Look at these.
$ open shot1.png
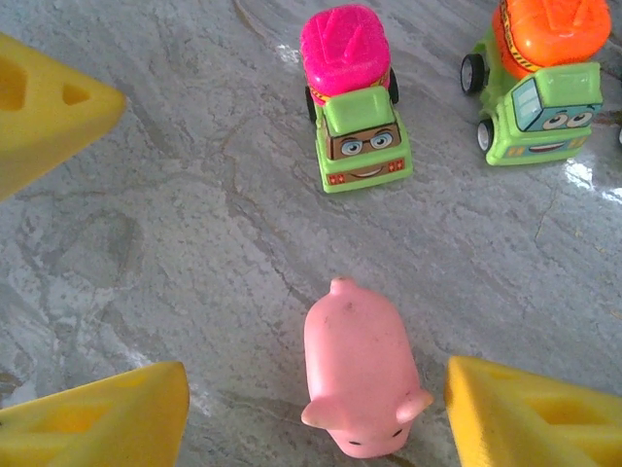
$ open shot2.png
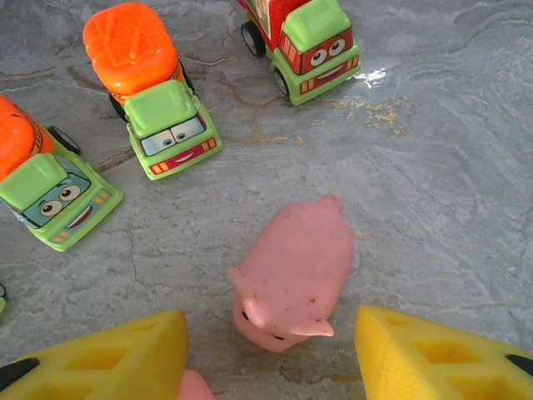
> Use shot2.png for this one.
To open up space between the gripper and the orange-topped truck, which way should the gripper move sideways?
right
